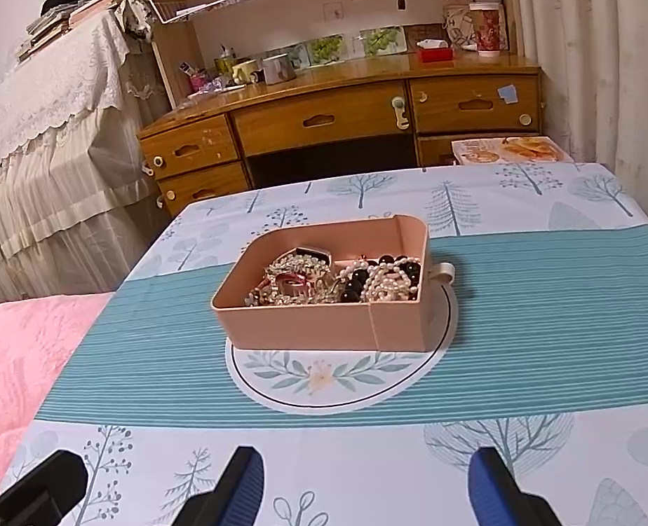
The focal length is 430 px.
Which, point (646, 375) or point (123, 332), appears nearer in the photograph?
point (646, 375)

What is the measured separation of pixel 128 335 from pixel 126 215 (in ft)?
3.49

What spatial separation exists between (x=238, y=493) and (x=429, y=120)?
43.56 inches

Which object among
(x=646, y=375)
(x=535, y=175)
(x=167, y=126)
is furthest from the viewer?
(x=167, y=126)

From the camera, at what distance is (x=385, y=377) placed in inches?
11.86

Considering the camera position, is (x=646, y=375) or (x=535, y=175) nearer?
(x=646, y=375)

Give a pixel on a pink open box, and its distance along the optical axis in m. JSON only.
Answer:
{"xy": [308, 330], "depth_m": 0.330}

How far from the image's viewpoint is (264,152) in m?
1.23

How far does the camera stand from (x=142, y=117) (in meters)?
1.39

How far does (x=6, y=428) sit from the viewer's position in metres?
0.56

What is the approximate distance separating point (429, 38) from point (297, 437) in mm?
1514

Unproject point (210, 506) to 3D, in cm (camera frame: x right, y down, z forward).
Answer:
(-2.8, 5.4, 8.4)

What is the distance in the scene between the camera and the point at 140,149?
1350mm

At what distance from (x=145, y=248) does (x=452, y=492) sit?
1.43m

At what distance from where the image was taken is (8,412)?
589 mm

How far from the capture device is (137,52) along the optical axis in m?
1.30

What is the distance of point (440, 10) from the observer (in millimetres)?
1312

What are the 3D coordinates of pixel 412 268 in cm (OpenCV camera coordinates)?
(7.8, 0.4, 38.0)
